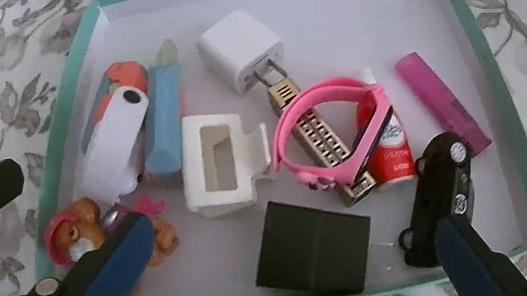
- Is the width of the white charger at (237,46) greater than 32 millimeters? Write 1 for yes and 0 for no.
- 1
- To place the glue bottle at the white charger, which direction across the image would it travel, left or right?
- Left.
- Is the white charger located up or down from the glue bottle, as seen in the picture?
- Up.
